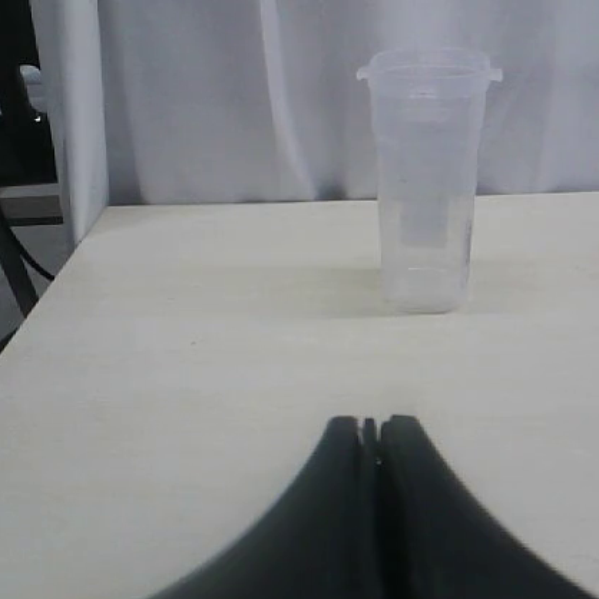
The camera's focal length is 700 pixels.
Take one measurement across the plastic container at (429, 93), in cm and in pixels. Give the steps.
Physical size ≈ 17.9 cm
Opposite edges: (429, 50), (429, 311)
Size in pixels = 311 - 50 = 261 px
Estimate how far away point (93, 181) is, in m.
0.64
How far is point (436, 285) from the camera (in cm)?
49.9
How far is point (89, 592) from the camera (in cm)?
32.2
